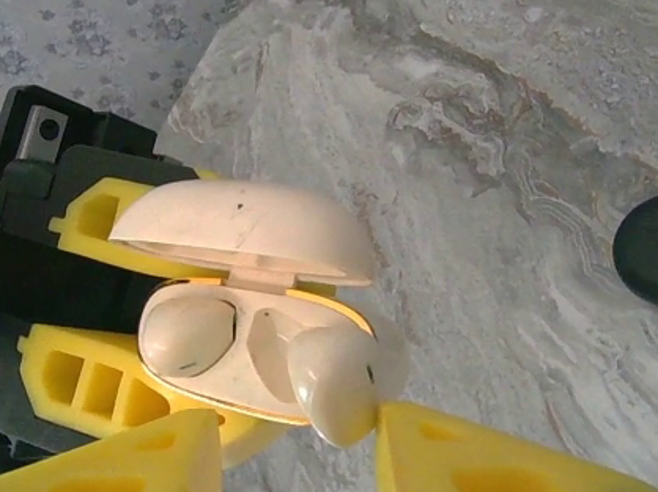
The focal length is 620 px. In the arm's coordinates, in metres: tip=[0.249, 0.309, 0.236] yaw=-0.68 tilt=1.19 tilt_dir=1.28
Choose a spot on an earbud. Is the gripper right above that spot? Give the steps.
Earbud: at (342, 370)
Spot straight below the gripper: (297, 433)
Error right in the picture ~ 0.011 m
Error up in the picture ~ 0.007 m
Picture right, in the arm's axes = (cos(yaw), sin(yaw)) = (cos(-0.68), sin(-0.68)) = (0.778, -0.629)
Picture up, in the arm's axes = (-sin(yaw), cos(yaw)) = (0.629, 0.778)
Move = error right * picture right + error up * picture up = 0.011 * (0.778, -0.629) + 0.007 * (0.629, 0.778) = (0.013, -0.001) m
Goal = tip + move = (0.249, 0.309) + (0.013, -0.001) = (0.262, 0.308) m
Distance to move = sqrt(0.013**2 + (-0.001)**2) = 0.013 m
Lined up (within 0.02 m)? 0.013 < 0.02, so yes
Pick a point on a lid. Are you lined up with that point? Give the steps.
Lid: at (251, 225)
Spot straight below the gripper: (297, 433)
Error right in the picture ~ 0.006 m (as if seen from straight overhead; perspective puts the point's pixel left of the landing spot)
Error up in the picture ~ 0.028 m
Picture right, in the arm's axes = (cos(yaw), sin(yaw)) = (cos(-0.68), sin(-0.68)) = (0.778, -0.629)
Picture up, in the arm's axes = (-sin(yaw), cos(yaw)) = (0.629, 0.778)
Move = error right * picture right + error up * picture up = 0.006 * (0.778, -0.629) + 0.028 * (0.629, 0.778) = (0.022, 0.018) m
Goal = tip + move = (0.249, 0.309) + (0.022, 0.018) = (0.271, 0.327) m
Distance to move = sqrt(0.022**2 + 0.018**2) = 0.028 m
Lined up (within 0.02 m)? 0.028 >= 0.02, so no
